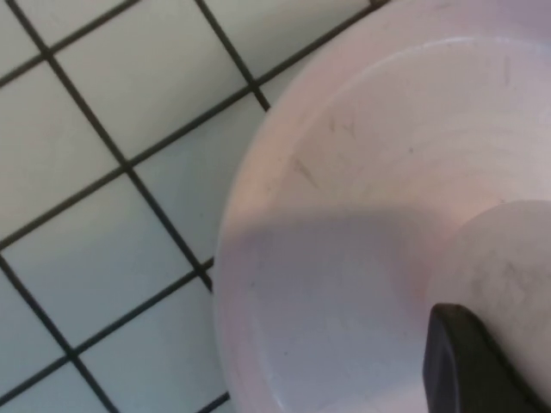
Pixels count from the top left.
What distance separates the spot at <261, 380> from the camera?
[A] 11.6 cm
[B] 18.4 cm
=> [B]
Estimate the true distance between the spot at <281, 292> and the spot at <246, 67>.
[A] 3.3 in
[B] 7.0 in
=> [A]
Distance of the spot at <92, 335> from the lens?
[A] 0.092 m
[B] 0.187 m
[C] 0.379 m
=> [B]
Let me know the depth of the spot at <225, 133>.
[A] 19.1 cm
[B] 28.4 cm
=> [A]
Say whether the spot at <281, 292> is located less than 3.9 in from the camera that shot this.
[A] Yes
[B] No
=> [B]
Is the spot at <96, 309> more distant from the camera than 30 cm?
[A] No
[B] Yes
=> [A]
